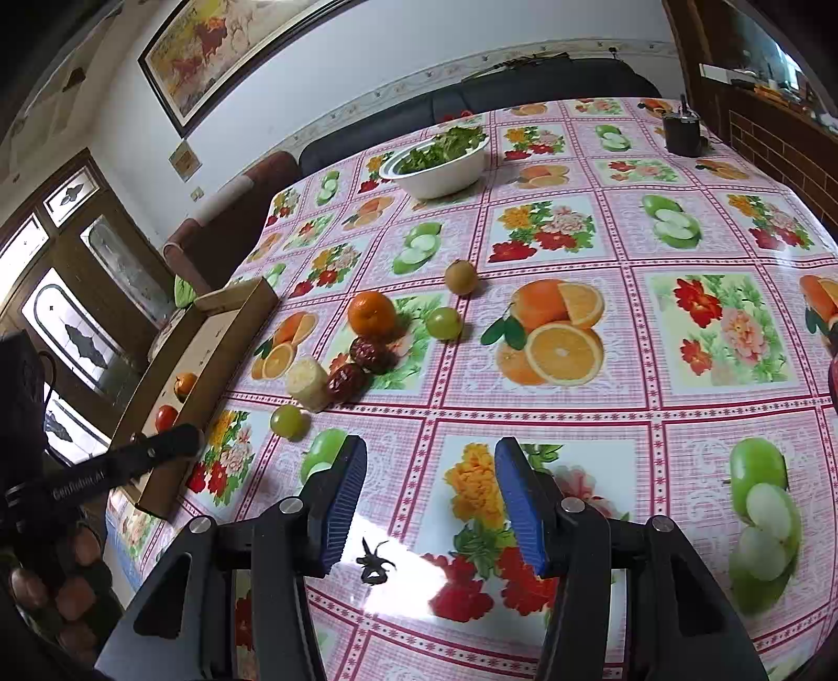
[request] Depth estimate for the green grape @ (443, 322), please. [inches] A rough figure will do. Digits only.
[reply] 8
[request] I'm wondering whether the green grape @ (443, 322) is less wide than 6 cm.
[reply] yes
